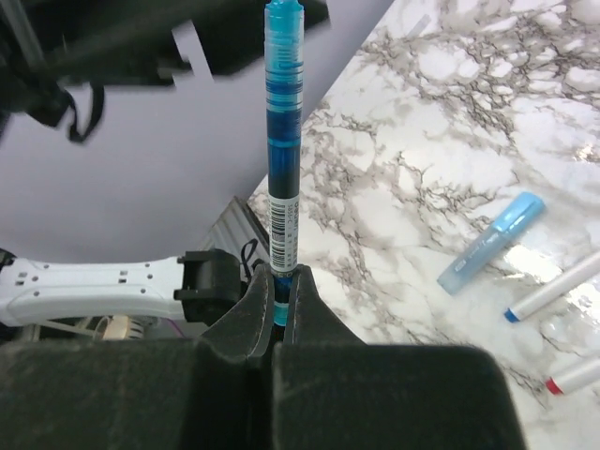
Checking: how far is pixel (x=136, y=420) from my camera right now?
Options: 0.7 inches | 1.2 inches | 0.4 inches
1.2 inches
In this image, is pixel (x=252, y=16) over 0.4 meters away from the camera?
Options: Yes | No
No
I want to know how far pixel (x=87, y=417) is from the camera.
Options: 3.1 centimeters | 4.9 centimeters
3.1 centimeters
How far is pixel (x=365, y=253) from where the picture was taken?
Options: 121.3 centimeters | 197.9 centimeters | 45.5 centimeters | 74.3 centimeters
45.5 centimeters
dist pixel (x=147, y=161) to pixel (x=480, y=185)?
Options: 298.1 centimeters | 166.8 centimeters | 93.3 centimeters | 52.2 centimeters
52.2 centimeters
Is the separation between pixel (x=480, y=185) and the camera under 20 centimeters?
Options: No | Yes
No
